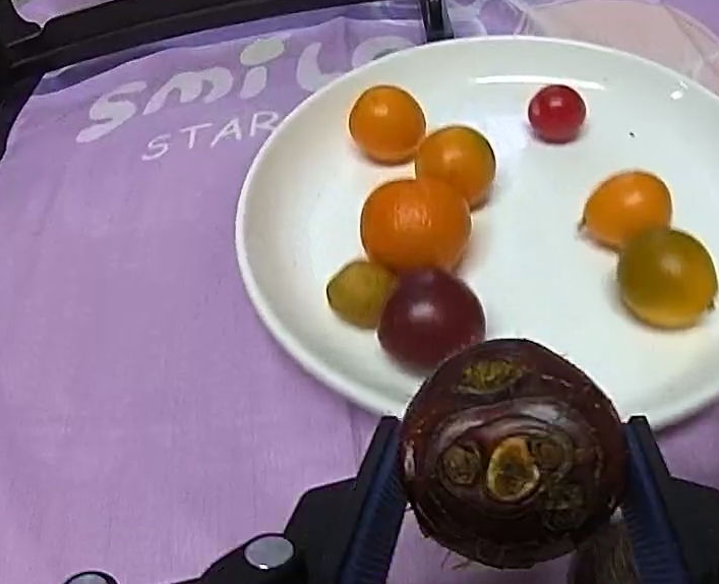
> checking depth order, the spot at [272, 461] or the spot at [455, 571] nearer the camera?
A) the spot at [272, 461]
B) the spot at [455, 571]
B)
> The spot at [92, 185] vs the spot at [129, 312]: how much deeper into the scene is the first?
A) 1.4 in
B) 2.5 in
B)
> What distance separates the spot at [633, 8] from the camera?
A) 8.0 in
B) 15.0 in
B)
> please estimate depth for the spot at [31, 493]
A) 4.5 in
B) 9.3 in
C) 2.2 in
B)
